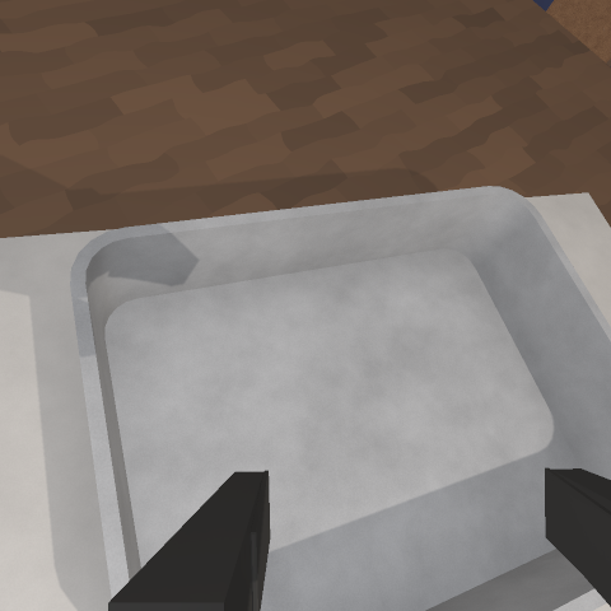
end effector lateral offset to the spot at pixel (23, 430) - Left: 187 mm.
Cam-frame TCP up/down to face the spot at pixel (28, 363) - Up.
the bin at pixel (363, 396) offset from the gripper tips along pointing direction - 200 mm.
